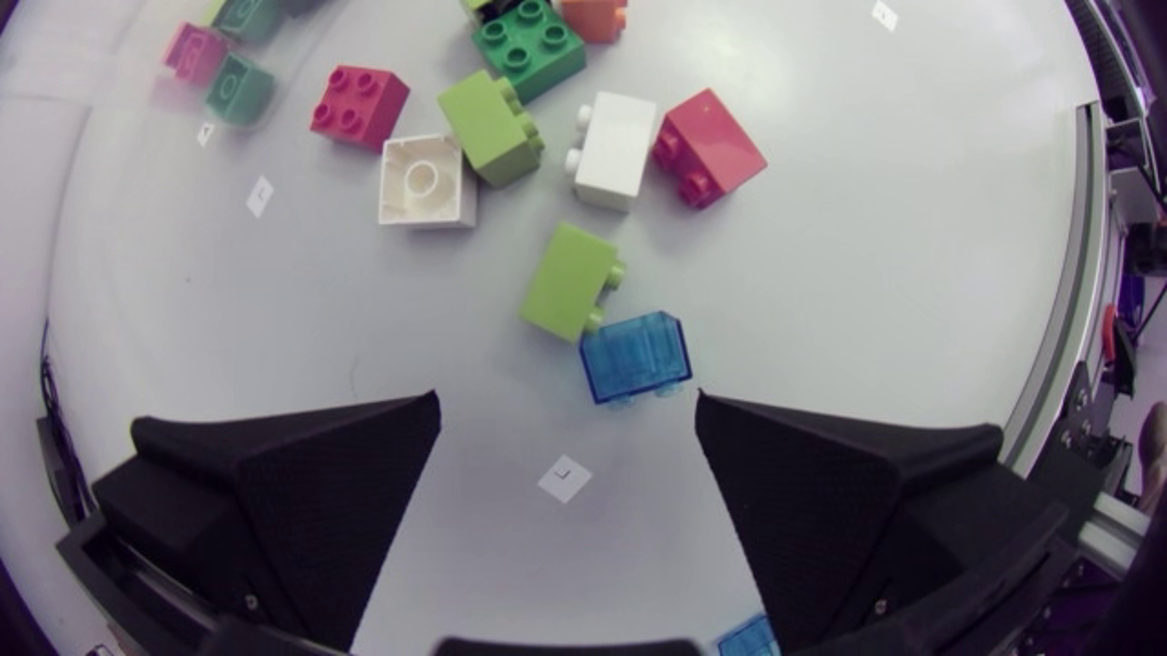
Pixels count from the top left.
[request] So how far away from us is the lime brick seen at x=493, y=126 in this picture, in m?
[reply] 0.120 m
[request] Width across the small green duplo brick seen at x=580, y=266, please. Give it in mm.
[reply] 19 mm
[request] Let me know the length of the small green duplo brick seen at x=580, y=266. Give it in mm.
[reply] 31 mm
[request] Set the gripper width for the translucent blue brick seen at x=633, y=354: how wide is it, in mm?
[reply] 30 mm
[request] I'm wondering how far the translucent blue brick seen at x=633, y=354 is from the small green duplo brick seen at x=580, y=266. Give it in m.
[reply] 0.030 m
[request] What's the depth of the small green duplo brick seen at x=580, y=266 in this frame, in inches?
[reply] 4.8 in
